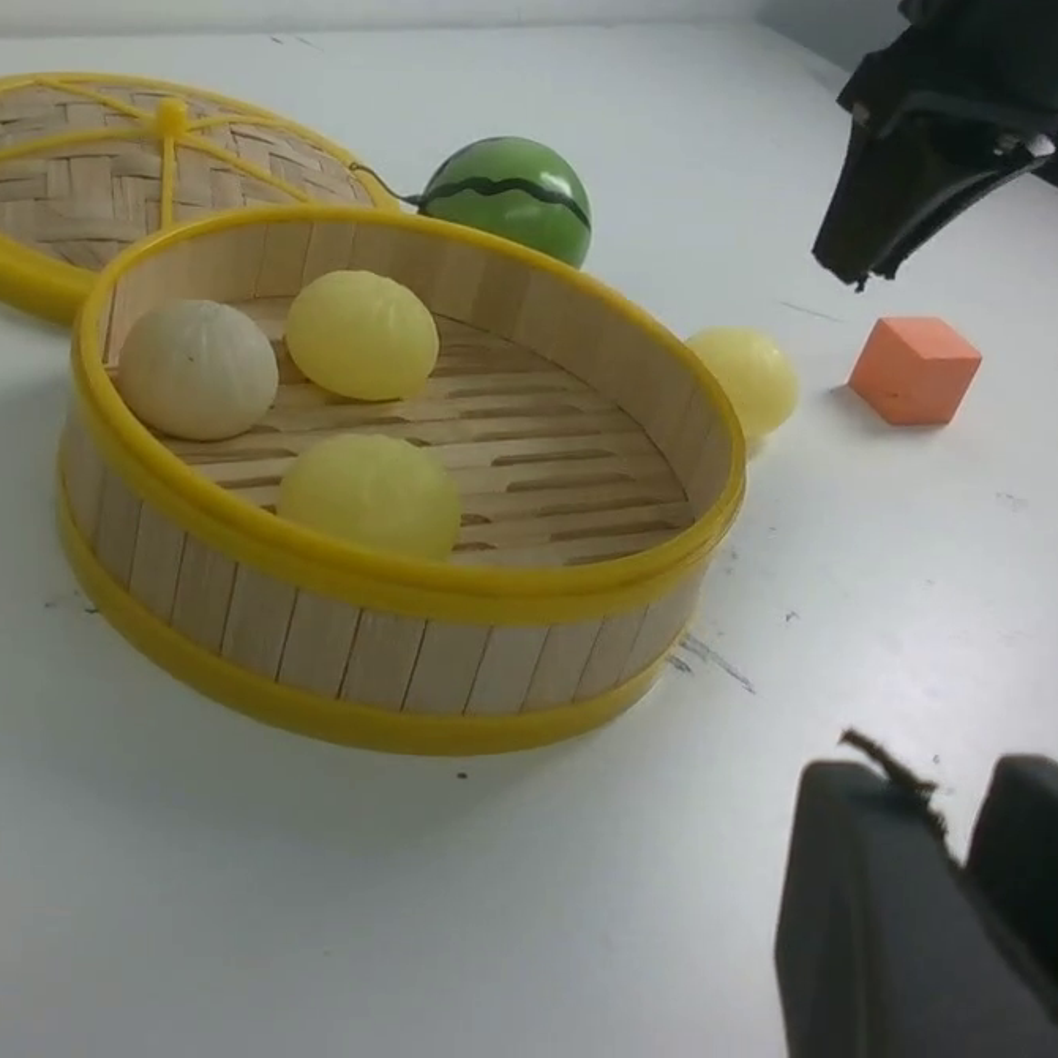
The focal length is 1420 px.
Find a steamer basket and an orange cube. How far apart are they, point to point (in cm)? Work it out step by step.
Steamer basket: pixel (482, 652), depth ≈ 38.7 cm
Orange cube: pixel (918, 360), depth ≈ 60.6 cm
Difference across the image ≈ 22.4 cm
Depth difference = 60.6 - 38.7 = 21.9 cm
Straight-line distance = √(difference across the image² + depth difference²) = √(22.4² + 21.9²) = 31.3 cm
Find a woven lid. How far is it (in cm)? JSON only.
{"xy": [82, 160], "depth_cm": 57.8}
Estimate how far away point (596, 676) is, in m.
0.410
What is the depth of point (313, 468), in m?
0.410
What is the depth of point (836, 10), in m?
1.170
